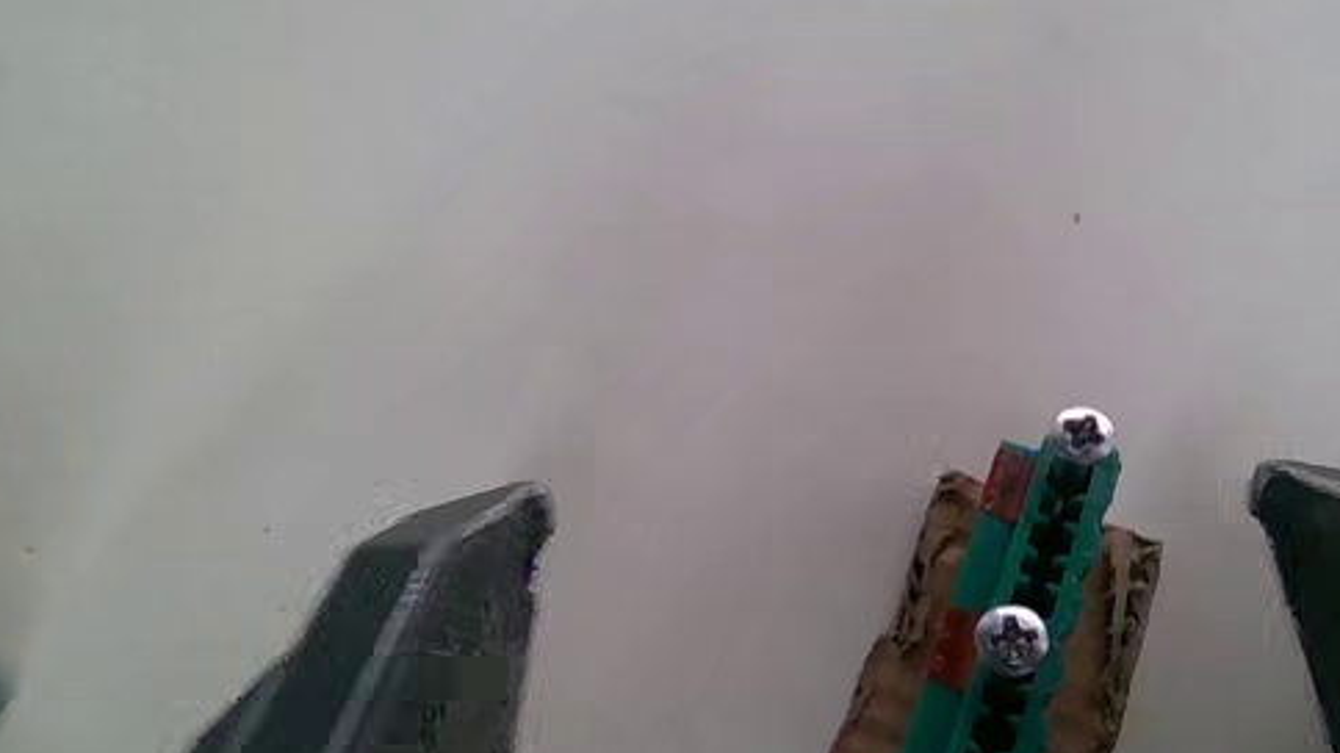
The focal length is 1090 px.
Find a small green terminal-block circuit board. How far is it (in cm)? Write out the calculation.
Location: (973, 748)
Edge pixels: (934, 654), (1057, 687)
Size in the image = sqrt((1057 - 934)**2 + (687 - 654)**2) = 127 px
True size ~ 1.2 cm
Distance from the camera = focal length * true size / size in the image = 1090 * 1.2 / 127 = 10.3 cm
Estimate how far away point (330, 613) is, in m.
0.071
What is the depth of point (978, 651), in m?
0.106
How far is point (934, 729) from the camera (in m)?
0.108
